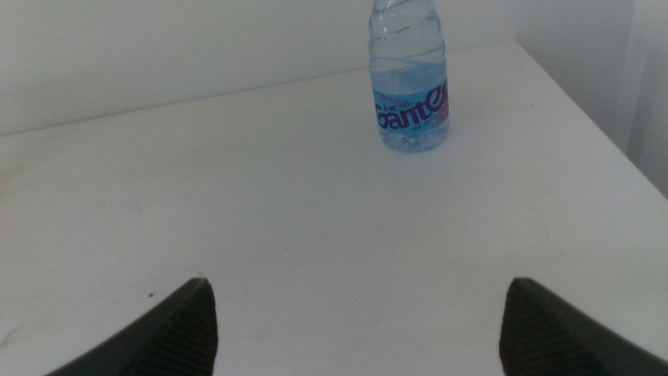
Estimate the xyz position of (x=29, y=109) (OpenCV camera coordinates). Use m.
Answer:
(-0.415, -0.107, 0.645)

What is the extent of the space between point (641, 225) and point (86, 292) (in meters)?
0.397

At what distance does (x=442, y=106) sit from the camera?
1.334ft

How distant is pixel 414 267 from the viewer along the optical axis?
32.1 cm

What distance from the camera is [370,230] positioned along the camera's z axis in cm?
35.9

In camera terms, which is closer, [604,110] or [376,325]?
[376,325]

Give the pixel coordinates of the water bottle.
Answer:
(407, 84)

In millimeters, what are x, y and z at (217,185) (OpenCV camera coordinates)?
(-111, -2, 448)

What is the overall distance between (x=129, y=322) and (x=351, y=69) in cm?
41.2

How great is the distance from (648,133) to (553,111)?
0.755ft

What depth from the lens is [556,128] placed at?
0.423 metres

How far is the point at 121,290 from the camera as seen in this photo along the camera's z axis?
0.355 meters

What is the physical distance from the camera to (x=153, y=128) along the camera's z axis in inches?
22.62

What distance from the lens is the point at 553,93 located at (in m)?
0.474

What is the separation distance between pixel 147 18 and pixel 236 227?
331 mm

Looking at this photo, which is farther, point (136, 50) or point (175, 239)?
point (136, 50)

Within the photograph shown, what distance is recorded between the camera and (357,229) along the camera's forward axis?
0.363 metres

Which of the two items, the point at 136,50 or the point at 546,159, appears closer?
the point at 546,159
